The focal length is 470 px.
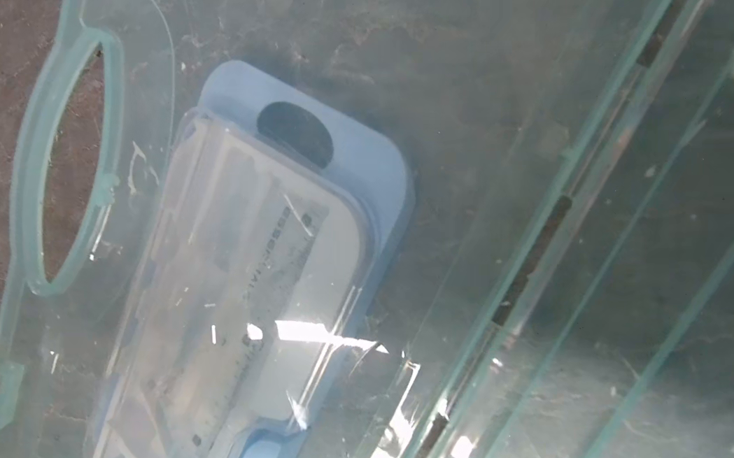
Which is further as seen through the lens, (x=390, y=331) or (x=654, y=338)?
(x=390, y=331)

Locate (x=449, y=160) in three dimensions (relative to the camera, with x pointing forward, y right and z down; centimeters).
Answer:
(16.7, 2.8, -2.1)

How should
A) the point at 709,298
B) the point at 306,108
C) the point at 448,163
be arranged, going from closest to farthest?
the point at 709,298 < the point at 448,163 < the point at 306,108

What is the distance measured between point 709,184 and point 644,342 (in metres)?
0.04

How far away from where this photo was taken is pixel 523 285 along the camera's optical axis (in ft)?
0.50

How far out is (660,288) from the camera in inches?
5.37

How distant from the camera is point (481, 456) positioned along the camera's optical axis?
0.16 metres

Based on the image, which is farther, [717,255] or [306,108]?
[306,108]

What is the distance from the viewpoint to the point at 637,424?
5.36 inches

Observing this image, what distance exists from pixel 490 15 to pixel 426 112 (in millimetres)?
33

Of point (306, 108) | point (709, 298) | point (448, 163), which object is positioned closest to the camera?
point (709, 298)

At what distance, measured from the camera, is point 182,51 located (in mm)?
226

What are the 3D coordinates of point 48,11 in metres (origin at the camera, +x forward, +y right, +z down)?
(0.276, -0.177, -0.110)

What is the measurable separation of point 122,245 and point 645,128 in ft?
0.76

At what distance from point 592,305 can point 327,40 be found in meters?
0.13

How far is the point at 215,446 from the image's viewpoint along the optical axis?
0.647 feet

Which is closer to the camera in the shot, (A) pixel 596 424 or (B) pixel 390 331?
(A) pixel 596 424

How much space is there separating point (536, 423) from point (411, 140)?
0.327 feet

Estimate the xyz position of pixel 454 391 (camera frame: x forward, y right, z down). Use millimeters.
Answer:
(161, 31, 54)

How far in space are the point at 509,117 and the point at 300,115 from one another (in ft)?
0.26

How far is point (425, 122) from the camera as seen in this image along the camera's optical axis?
0.17m

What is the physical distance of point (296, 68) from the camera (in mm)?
197

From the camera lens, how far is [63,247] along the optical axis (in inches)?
10.55
